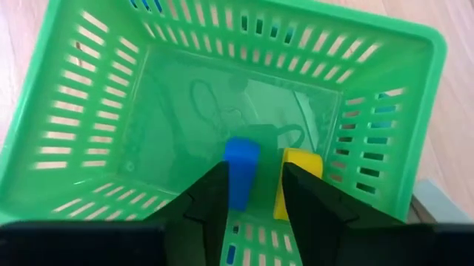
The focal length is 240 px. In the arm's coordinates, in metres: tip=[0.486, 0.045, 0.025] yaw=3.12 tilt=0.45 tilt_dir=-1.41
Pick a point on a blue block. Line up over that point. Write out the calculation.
Blue block: at (241, 171)
Where the gripper would land: (259, 172)
Gap right in the image ≈ -0.009 m
Gap up in the image ≈ 0.000 m
Image right, in the arm's axes = (cos(yaw), sin(yaw)) = (cos(3.12), sin(3.12)) = (-1.000, 0.022)
Image up, in the arm's axes = (-sin(yaw), cos(yaw)) = (-0.022, -1.000)
Move = gap right · image right + gap up · image up = -0.009 · (-1.000, 0.022) + 0.000 · (-0.022, -1.000) = (0.009, 0.000) m
Target = tip + move = (0.486, 0.045) + (0.009, 0.000) = (0.495, 0.045) m
Length of the move = √(0.009² + 0.000²) = 0.009 m
Lined up before moving (within 0.02 m)? 0.009 < 0.02, so yes
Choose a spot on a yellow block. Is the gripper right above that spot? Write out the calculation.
Yellow block: at (303, 159)
Where the gripper would land: (259, 172)
Gap right in the image ≈ 0.022 m
Gap up in the image ≈ 0.005 m
Image right, in the arm's axes = (cos(yaw), sin(yaw)) = (cos(3.12), sin(3.12)) = (-1.000, 0.022)
Image up, in the arm's axes = (-sin(yaw), cos(yaw)) = (-0.022, -1.000)
Move = gap right · image right + gap up · image up = 0.022 · (-1.000, 0.022) + 0.005 · (-0.022, -1.000) = (-0.022, -0.005) m
Target = tip + move = (0.486, 0.045) + (-0.022, -0.005) = (0.464, 0.040) m
Length of the move = √((-0.022)² + (-0.005)²) = 0.023 m
Lined up (within 0.02 m)? 0.023 ≥ 0.02, so no
